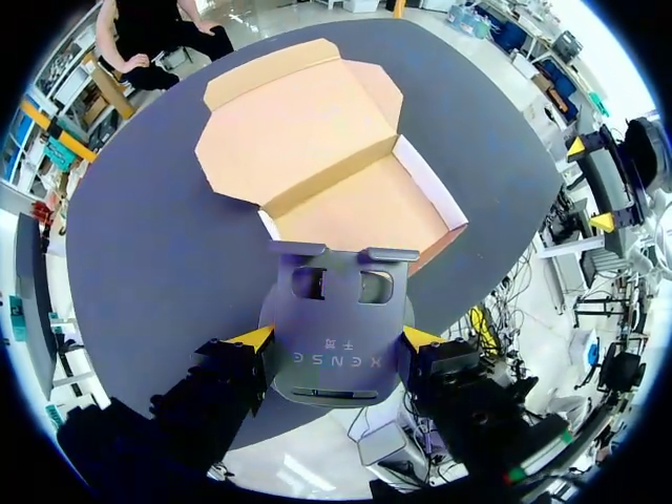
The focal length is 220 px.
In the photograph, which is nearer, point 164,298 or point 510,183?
point 164,298

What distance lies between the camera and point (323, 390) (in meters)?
0.09

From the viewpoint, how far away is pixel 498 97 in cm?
34.3

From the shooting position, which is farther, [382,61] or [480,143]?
[382,61]

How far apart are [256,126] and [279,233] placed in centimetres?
12.8

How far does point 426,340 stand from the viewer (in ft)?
0.26

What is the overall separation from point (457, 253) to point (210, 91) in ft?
1.22

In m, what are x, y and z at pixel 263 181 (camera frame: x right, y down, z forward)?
(-0.078, -0.068, 0.216)

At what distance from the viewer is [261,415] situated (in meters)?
0.22

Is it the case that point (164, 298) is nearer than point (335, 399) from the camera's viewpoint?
No

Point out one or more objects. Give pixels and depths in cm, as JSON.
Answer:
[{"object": "metal phone stand", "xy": [334, 305], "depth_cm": 8.8}, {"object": "open box", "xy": [357, 210], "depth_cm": 26.6}]

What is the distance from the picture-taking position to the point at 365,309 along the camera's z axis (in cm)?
8.8

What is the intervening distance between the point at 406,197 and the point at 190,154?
1.084ft

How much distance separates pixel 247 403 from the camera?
0.201 ft

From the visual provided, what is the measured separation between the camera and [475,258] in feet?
0.88

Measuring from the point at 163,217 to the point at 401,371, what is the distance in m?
0.35

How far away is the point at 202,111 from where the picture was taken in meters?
0.29

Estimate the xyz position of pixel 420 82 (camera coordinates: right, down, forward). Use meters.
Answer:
(0.160, -0.317, 0.321)
